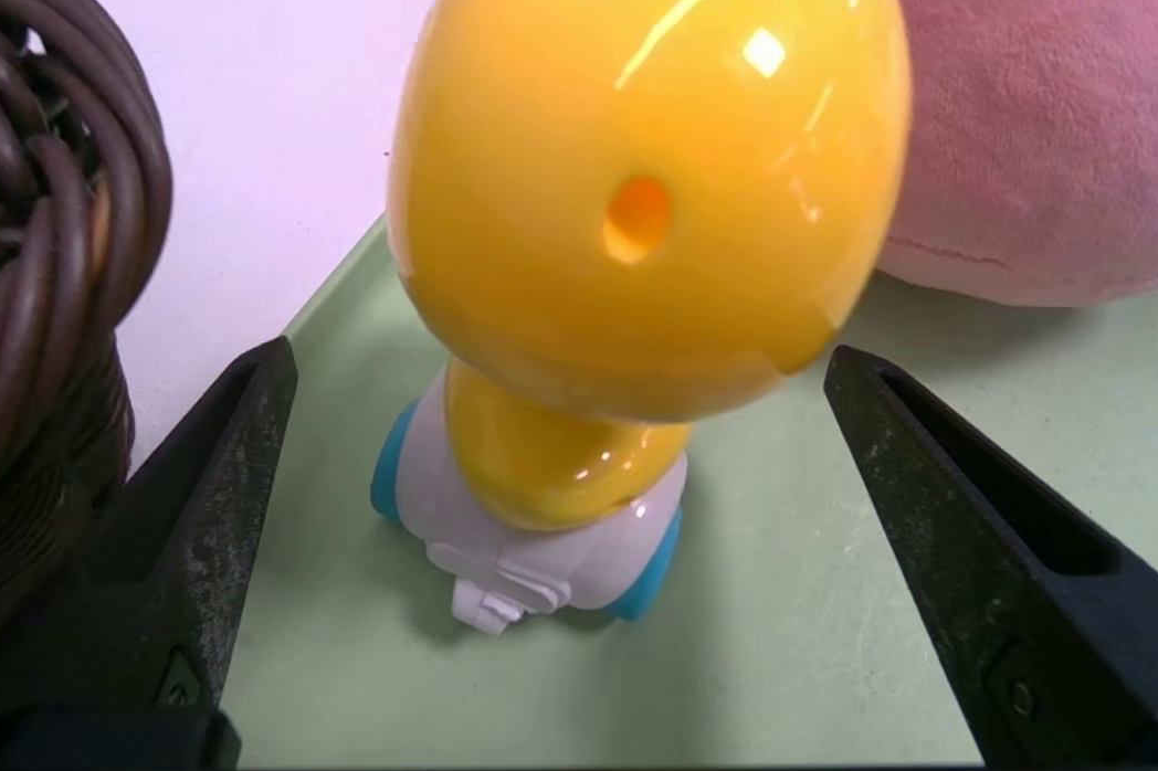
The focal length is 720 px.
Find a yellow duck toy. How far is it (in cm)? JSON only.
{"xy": [645, 169], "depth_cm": 5.5}
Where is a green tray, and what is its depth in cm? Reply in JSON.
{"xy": [774, 669], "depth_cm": 14.3}
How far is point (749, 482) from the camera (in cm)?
15.8
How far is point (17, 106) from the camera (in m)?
0.071
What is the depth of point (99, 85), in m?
0.071
